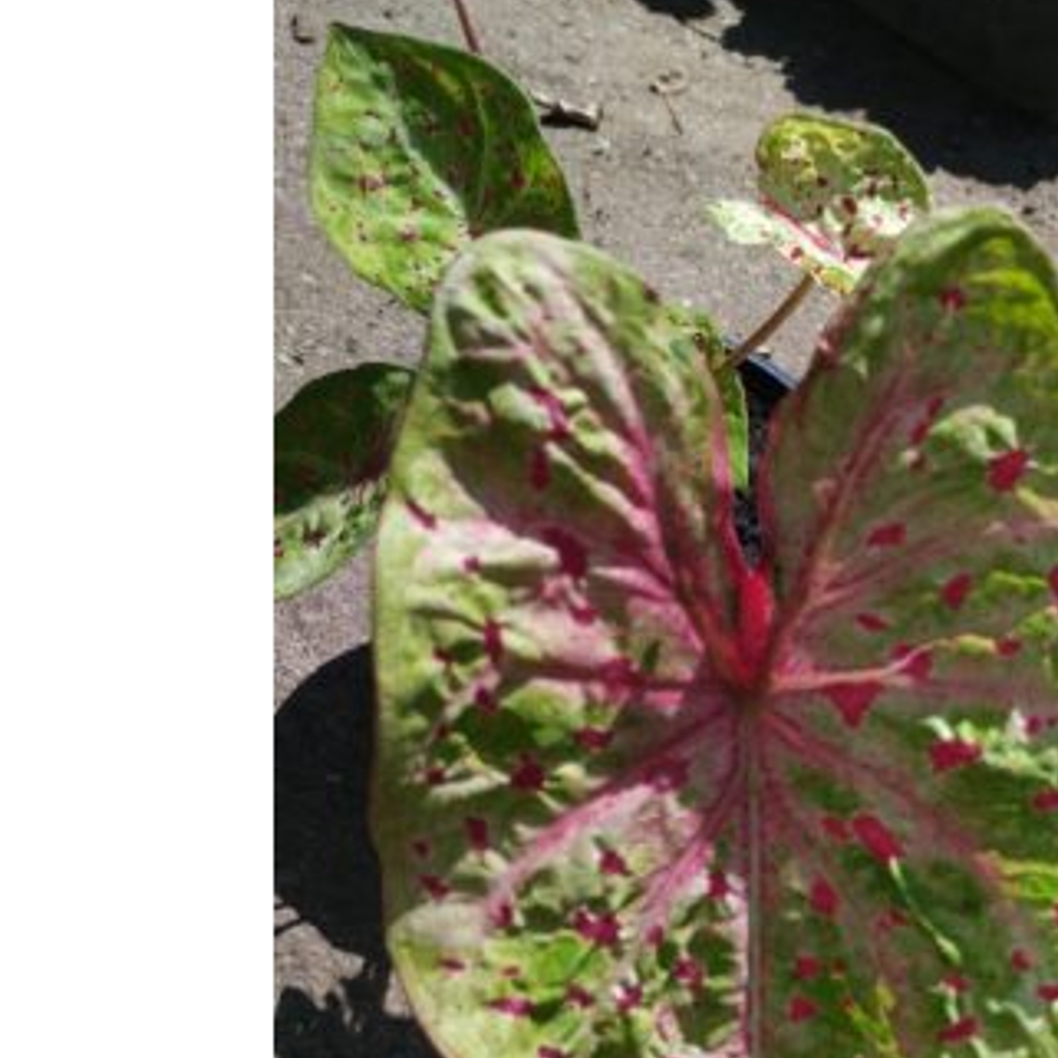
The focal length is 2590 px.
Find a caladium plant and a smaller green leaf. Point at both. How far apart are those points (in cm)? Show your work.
Caladium plant: at (759, 746), depth ≈ 55.7 cm
Smaller green leaf: at (423, 159), depth ≈ 63.5 cm
Difference across the image ≈ 16.6 cm
Depth difference = 63.5 - 55.7 = 7.8 cm
Total distance = √(difference across the image² + depth difference²) = √(16.6² + 7.8²) = 18.3 cm
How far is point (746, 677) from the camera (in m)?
0.56
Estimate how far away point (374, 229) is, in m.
0.63
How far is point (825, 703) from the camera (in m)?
0.56
